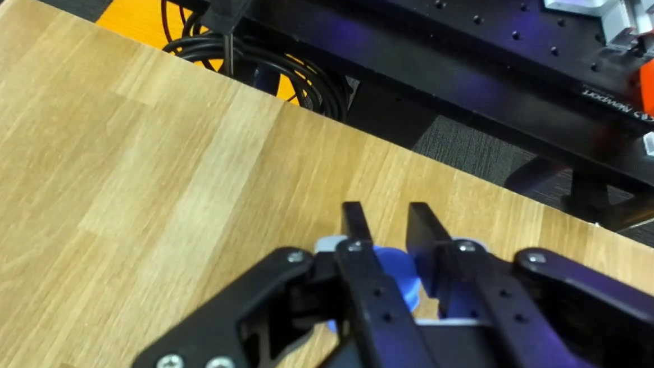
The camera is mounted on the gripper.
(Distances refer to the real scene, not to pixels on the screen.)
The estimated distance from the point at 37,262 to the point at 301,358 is 13.6 cm.
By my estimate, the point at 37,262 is 19.6 cm from the camera.
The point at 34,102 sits 22.4 cm from the camera.
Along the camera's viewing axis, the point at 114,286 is 19.7 cm out.
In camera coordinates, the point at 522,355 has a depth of 7.8 cm.
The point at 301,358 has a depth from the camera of 19.8 cm.
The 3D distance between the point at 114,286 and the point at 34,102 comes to 11.6 cm.
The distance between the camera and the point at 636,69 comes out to 26.6 cm.
